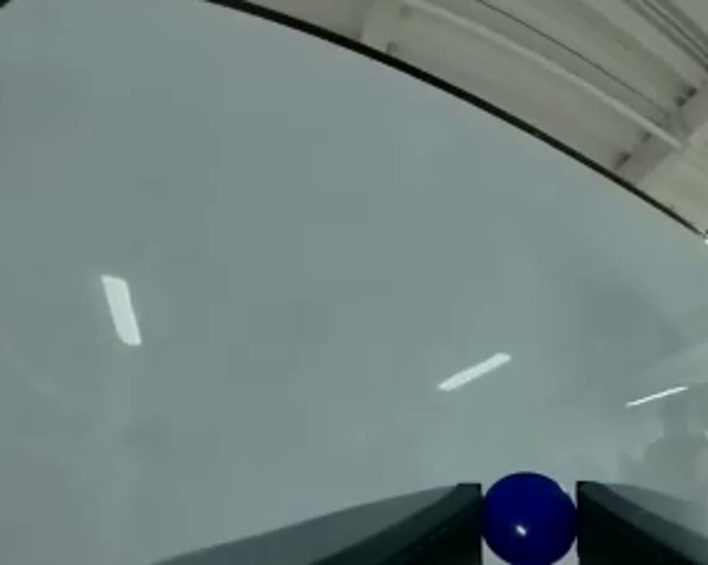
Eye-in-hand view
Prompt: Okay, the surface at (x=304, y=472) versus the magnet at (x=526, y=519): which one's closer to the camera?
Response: The magnet at (x=526, y=519) is closest.

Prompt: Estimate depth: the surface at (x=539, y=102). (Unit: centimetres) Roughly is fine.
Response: It's roughly 156 centimetres from the lens.

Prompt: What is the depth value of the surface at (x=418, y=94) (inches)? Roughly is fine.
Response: The depth is 15 inches.

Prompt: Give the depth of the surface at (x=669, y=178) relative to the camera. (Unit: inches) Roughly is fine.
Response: It's roughly 66 inches from the lens.

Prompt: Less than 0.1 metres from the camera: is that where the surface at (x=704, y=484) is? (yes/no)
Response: No

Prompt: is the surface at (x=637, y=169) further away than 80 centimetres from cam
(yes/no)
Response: Yes

